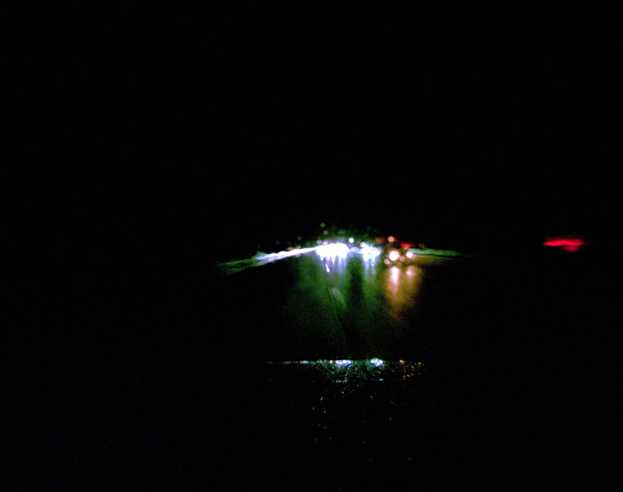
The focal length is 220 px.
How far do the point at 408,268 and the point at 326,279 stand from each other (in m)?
7.41

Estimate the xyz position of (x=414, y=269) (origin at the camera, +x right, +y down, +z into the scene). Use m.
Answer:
(6.60, 1.36, 14.12)

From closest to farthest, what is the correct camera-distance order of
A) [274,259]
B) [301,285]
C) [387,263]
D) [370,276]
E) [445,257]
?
[301,285], [370,276], [387,263], [274,259], [445,257]

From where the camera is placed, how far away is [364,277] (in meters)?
11.4

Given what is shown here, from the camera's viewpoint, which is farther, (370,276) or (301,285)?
(370,276)

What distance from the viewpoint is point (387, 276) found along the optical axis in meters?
11.7

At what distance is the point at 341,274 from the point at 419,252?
20431mm

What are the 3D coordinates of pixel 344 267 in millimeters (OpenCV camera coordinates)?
(2376, 1466, 16555)

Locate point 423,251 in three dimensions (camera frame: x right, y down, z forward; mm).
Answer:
(14167, 375, 27910)

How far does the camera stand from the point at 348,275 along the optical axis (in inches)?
479

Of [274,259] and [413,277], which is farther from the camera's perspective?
[274,259]

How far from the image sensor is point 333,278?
11190mm

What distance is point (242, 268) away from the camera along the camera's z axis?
12047 mm

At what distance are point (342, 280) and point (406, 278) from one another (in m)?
3.15

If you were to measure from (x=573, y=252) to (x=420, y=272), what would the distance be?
9226 mm

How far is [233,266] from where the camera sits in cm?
1057

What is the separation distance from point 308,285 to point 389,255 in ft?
39.9

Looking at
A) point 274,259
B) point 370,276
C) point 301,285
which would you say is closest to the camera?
point 301,285

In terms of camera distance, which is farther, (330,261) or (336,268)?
(330,261)

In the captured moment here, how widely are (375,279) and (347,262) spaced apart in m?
10.9

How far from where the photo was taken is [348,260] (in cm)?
2382

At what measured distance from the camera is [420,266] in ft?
53.4

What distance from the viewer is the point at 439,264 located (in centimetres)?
1698
